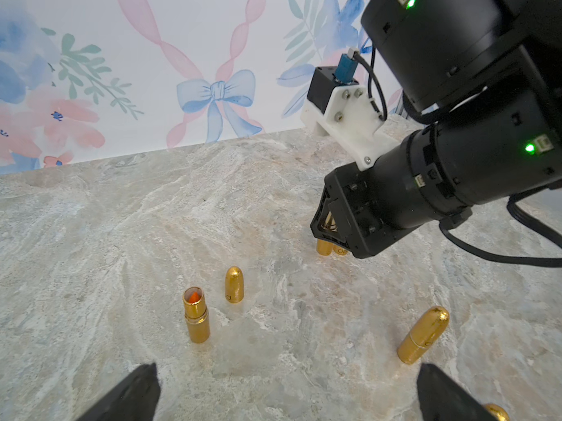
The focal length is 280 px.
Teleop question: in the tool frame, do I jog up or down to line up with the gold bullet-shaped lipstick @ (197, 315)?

It's down in the gripper's frame.

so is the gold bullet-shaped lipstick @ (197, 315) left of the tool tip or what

yep

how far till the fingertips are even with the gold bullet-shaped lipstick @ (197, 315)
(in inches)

The gold bullet-shaped lipstick @ (197, 315): 4.2 inches.

